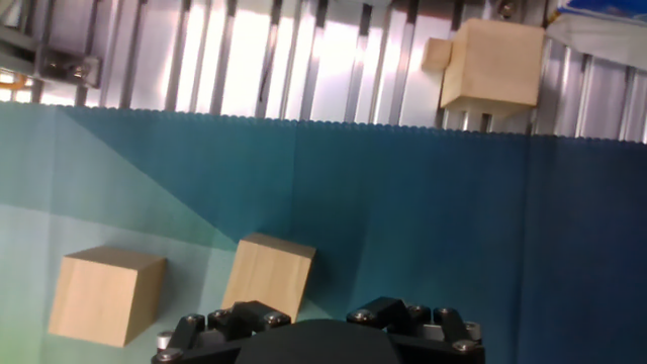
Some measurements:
How far back from the lens is point (471, 80)? Roughly is fine.
35 cm
Can you tell how far point (87, 163) is from the camera? Roughly is fine.
41 cm
Depth to point (281, 175), please. Roughly is fine.
41 cm
Looking at this photo, what's the depth of point (611, 306)? Roughly is fine.
41 cm
Estimate the camera's range to point (176, 62). Roughly is fine.
41 cm
